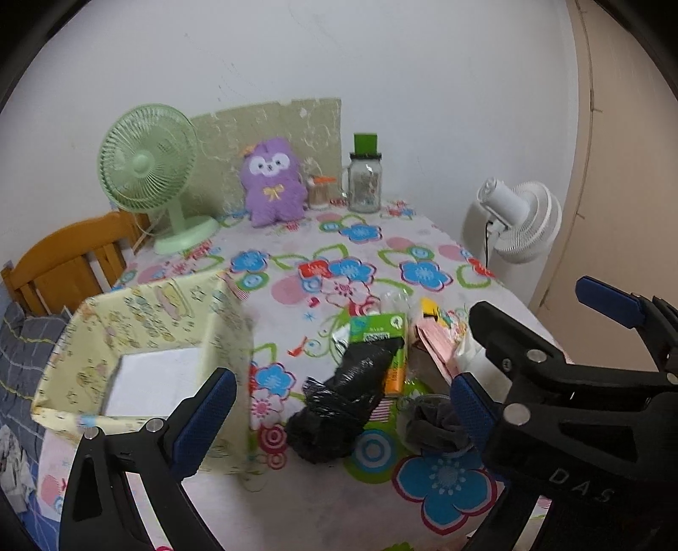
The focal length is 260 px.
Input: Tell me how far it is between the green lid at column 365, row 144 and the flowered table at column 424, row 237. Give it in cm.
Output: About 23.9 cm
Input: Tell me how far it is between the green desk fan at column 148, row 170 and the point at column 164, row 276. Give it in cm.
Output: About 20.0 cm
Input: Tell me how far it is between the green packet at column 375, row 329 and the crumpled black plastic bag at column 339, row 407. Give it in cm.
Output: About 8.3 cm
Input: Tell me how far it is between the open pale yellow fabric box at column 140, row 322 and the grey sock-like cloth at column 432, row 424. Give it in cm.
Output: About 29.3 cm
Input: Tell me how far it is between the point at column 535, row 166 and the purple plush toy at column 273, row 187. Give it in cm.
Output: About 98.0 cm
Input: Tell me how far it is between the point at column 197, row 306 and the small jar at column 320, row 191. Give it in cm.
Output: About 44.7 cm
